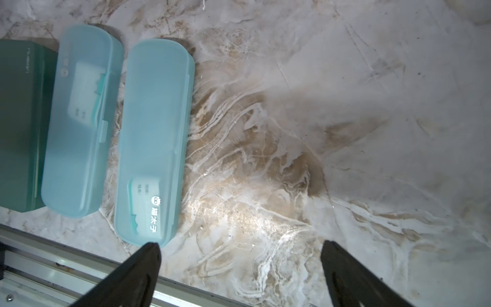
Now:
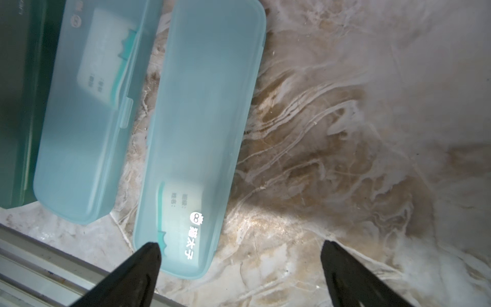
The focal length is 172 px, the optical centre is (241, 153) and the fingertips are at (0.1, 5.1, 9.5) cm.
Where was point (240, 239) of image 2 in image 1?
[194, 216]
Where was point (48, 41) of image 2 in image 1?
[46, 88]
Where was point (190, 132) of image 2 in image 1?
[147, 139]
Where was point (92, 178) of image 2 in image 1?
[82, 182]
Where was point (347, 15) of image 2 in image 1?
[246, 46]
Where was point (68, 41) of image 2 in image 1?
[60, 87]
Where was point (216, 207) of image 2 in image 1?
[170, 192]
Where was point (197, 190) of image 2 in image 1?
[156, 181]
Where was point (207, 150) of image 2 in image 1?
[160, 150]
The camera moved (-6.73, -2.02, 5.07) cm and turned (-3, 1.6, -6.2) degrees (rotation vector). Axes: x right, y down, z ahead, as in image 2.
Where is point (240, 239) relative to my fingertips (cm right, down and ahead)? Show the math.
Match in image 1: (194, 216)
Lens distortion: small
Corrected for the turn = (194, 216) rotated by (3, -1.6, 6.2) degrees = (184, 201)
Disparity in x = 184 - 240 = -56 px
Pixels from centre = 184 - 241 = -57 px
Depth = (focal length * move right - pixels from centre * move ahead) / disparity = (172 * (-6.73) - (-57) * 5.07) / (-56) = (-1157.56 - (-288.99)) / (-56) = -868.57 / (-56) = 15.5 cm
Right of the camera ~ -0.1 cm
Down from the camera ~ 7.3 cm
From the fingertips = (right, down, depth) - fingertips = (-0.1, 7.3, 15.5) - (0.1, 5.1, 9.5) = (-0.2, 2.2, 6.0) cm
Would closing now pinch that exact spot? no
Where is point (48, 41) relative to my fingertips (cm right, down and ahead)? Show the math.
Match in image 1: (46, 88)
Lens distortion: small, but non-square pixels can throw off triangulation
Depth ~ 15.2 cm
Right of the camera ~ -17.1 cm
Down from the camera ~ -9.2 cm
From the fingertips = (right, down, depth) - fingertips = (-17.1, -9.2, 15.2) - (0.1, 5.1, 9.5) = (-17.2, -14.3, 5.7) cm
Would closing now pinch that exact spot? no
